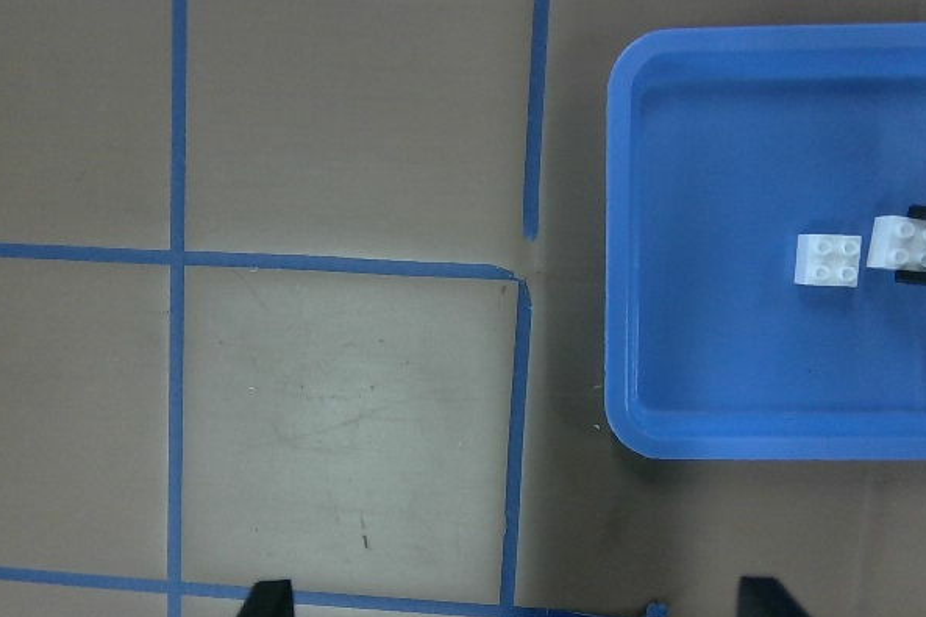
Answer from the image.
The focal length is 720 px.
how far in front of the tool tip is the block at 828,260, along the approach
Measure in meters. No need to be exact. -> 0.30
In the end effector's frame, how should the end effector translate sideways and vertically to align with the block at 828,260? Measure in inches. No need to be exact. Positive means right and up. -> (9, 3)
